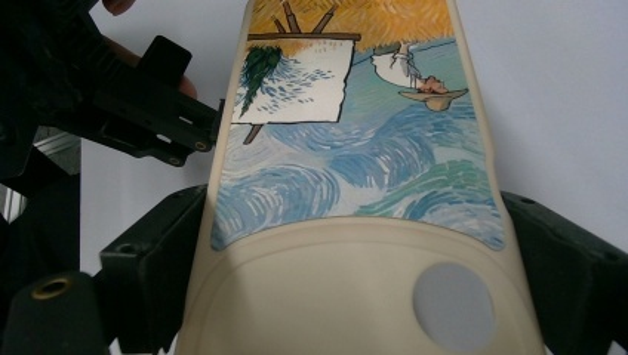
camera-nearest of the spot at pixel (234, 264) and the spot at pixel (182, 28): spot at pixel (234, 264)
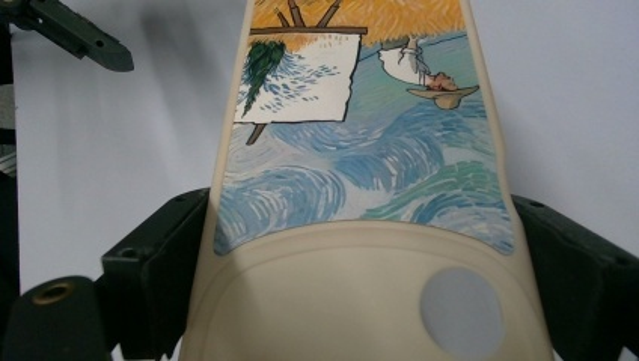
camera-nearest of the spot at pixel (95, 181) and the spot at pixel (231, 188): spot at pixel (231, 188)
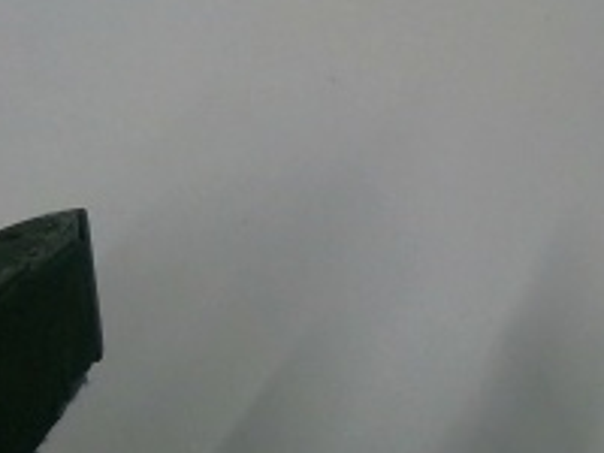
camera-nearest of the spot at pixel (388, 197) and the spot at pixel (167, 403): spot at pixel (167, 403)
